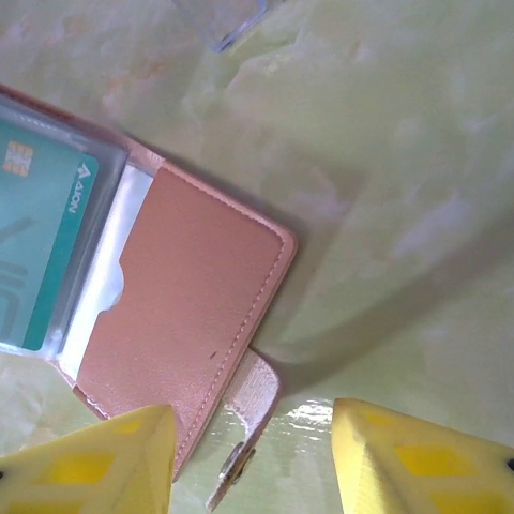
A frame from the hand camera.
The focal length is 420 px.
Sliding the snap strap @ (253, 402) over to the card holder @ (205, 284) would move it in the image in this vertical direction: up.
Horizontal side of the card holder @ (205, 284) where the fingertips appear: right
